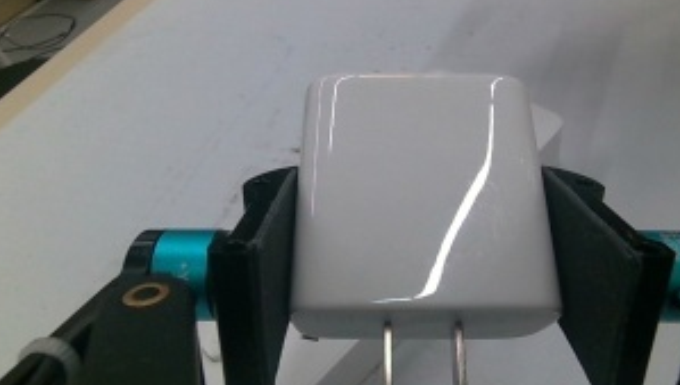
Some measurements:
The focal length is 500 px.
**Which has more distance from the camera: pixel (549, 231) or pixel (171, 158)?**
pixel (171, 158)

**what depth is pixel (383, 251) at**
approximately 3.0 inches

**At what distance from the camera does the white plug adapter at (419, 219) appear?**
approximately 3.1 inches

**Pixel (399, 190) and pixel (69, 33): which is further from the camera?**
pixel (69, 33)

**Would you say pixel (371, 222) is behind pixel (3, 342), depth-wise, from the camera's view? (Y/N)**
N

